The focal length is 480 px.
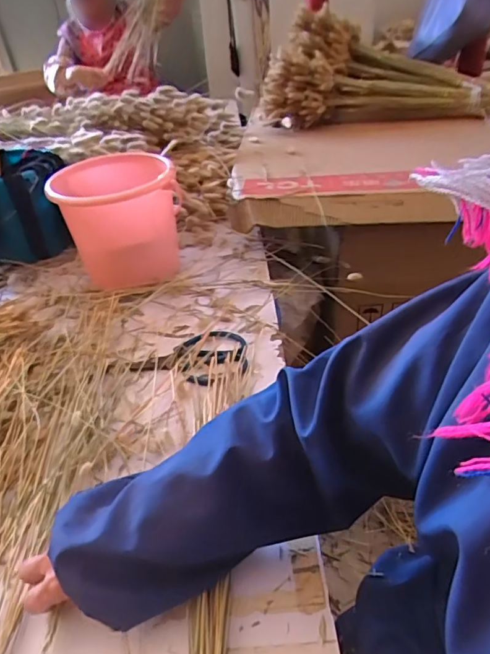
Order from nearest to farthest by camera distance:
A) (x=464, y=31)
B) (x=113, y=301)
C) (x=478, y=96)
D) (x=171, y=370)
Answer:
(x=171, y=370) → (x=113, y=301) → (x=478, y=96) → (x=464, y=31)

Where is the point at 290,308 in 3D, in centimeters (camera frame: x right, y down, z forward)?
(9.1, -3.5, 96.0)

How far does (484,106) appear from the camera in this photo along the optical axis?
1.119m

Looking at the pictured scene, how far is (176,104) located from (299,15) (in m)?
0.341

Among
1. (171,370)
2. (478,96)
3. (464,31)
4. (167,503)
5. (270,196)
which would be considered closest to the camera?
(167,503)

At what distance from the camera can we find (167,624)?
41.5 centimetres

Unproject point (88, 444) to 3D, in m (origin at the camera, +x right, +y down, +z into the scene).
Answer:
(-0.185, 0.140, 0.563)

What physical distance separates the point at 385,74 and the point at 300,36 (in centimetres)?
21.9

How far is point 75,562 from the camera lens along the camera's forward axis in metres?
0.376

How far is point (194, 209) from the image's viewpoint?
1.043 m

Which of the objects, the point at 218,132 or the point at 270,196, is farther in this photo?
the point at 218,132

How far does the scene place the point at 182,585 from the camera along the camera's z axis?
1.315ft

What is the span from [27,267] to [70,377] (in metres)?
0.392

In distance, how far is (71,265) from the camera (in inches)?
39.27

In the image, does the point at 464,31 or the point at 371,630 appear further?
the point at 464,31

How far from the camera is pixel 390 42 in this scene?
180.6 centimetres

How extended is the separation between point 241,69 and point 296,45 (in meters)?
1.060

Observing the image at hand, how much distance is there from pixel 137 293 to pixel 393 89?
76.7 centimetres

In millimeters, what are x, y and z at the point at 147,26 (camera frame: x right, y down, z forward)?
(-327, -1003, 1669)

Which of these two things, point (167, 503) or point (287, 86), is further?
point (287, 86)

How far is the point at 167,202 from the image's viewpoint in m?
0.829

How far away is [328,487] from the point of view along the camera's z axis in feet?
1.245

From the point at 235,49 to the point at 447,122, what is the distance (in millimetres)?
1191
